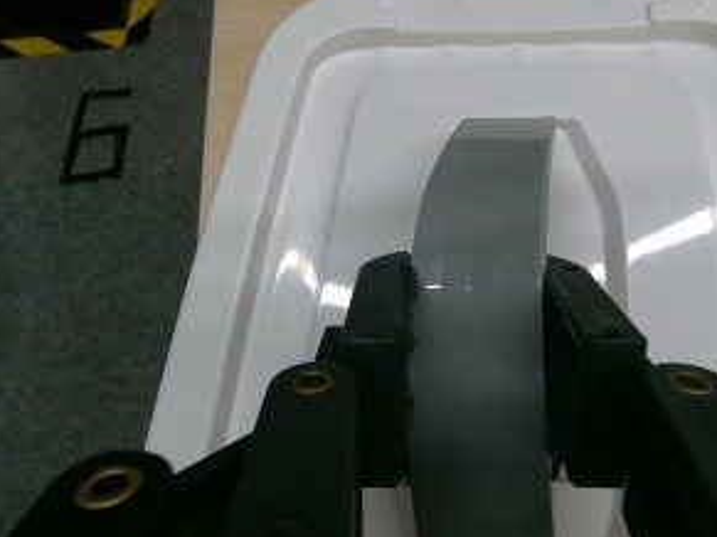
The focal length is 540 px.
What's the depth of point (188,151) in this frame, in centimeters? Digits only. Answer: 101.4
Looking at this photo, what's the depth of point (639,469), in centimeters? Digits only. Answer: 6.8
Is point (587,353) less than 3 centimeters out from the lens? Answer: no
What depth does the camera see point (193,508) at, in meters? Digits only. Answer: 0.066
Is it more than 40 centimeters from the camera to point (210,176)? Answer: no
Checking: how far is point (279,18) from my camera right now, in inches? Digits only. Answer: 9.7
